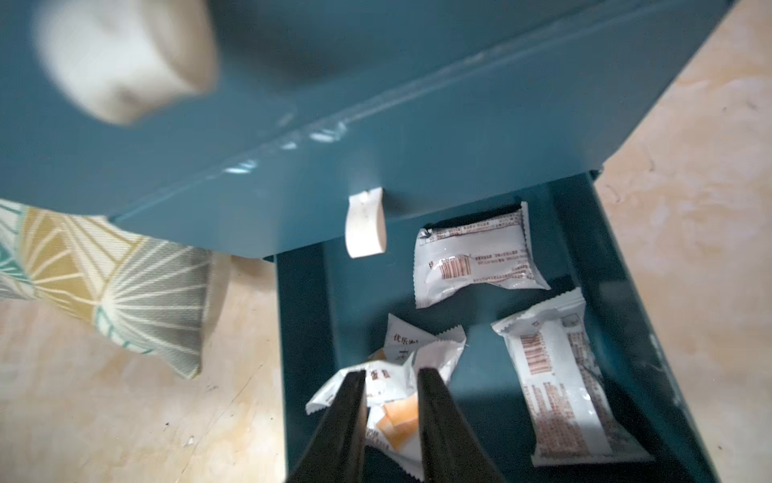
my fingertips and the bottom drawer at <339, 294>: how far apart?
13.8 cm.
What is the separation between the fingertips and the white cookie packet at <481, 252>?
11.4 cm.
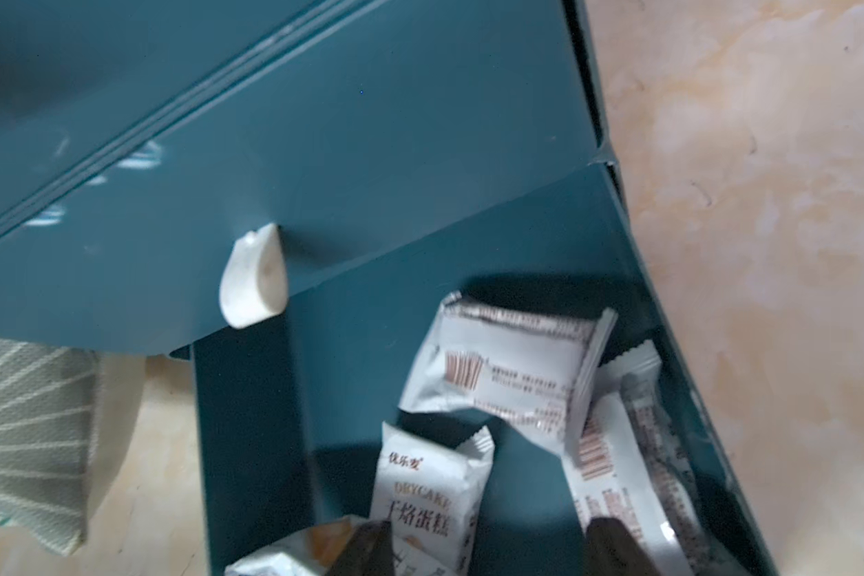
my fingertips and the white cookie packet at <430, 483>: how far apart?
10.5 cm.
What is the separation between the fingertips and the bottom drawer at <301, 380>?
18.0 cm.
